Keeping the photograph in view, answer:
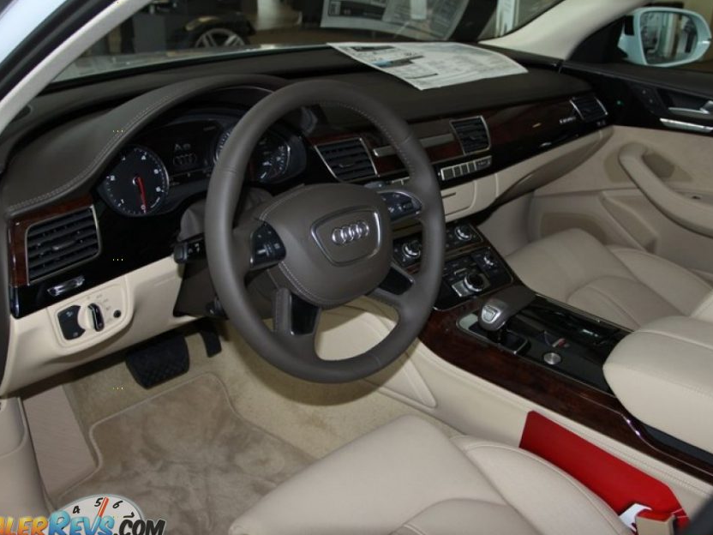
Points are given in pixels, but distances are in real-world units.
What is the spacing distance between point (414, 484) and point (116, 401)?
1108 millimetres

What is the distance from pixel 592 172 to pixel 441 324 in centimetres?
119

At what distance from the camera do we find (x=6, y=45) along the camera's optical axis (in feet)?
3.15

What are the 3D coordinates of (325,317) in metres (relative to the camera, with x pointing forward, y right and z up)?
(1.99, -0.09, -0.14)

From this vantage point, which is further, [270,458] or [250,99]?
[270,458]

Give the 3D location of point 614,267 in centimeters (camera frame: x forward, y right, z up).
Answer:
(219, 79, 0)

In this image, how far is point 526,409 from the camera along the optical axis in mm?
1600

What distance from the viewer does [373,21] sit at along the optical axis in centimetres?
244

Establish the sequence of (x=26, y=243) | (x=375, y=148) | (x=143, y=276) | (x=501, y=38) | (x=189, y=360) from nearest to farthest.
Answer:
1. (x=26, y=243)
2. (x=143, y=276)
3. (x=375, y=148)
4. (x=189, y=360)
5. (x=501, y=38)

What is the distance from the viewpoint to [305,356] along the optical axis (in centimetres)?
130

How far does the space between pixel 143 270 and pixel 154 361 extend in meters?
0.68

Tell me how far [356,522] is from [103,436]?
1061 mm

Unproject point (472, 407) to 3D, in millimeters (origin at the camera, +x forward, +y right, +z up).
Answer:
(1732, 282, -340)

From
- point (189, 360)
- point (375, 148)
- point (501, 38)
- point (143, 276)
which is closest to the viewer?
point (143, 276)

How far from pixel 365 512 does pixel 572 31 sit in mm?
1931

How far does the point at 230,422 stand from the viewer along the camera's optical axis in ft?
7.04

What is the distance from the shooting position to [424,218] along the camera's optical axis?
1459mm

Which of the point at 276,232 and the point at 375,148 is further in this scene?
the point at 375,148

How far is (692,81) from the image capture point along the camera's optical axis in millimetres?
2367

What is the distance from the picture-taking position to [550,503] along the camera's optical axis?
134 cm

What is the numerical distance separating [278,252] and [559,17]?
177 cm

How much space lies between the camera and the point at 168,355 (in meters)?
2.10

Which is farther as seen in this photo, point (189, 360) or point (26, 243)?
point (189, 360)
